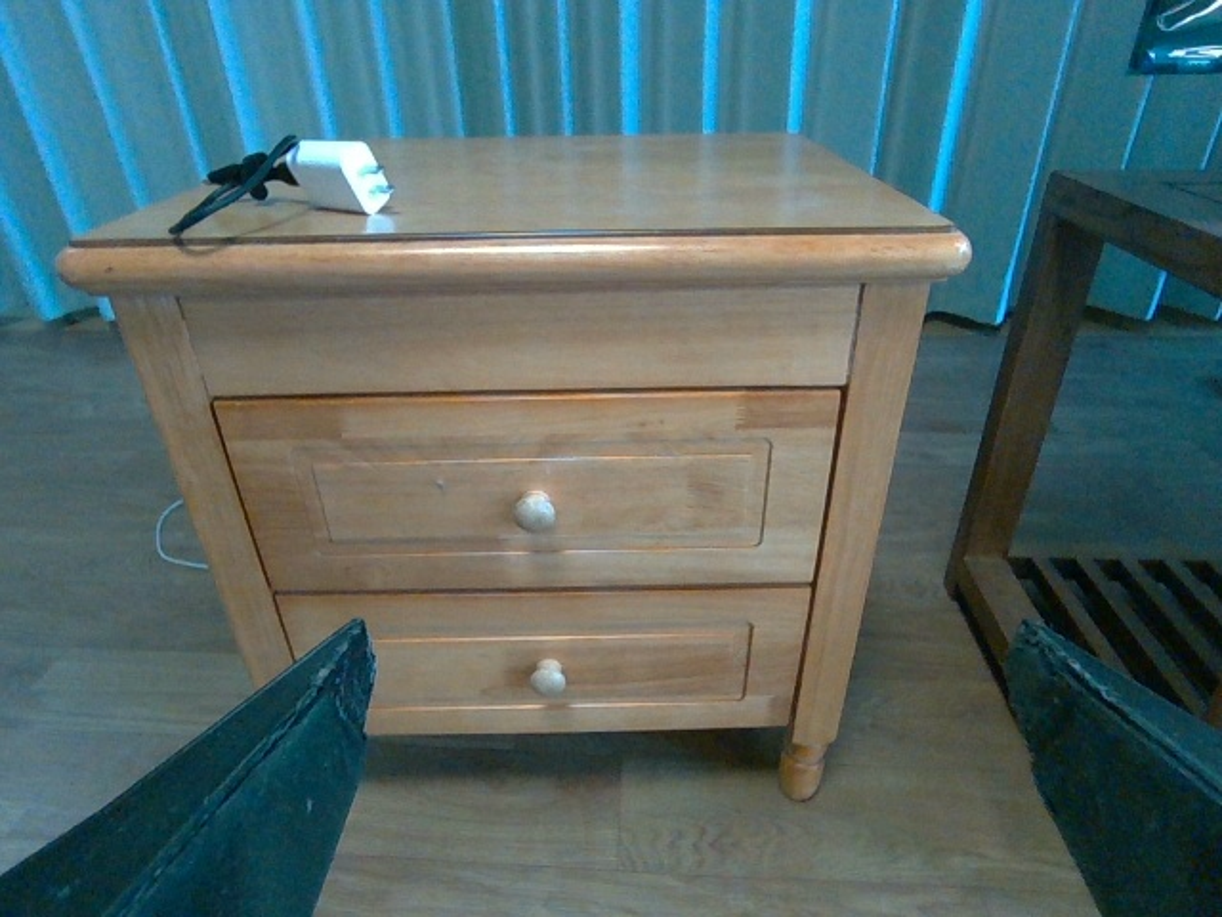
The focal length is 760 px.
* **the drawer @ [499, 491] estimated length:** 36.7 centimeters
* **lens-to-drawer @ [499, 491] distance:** 47.7 centimeters
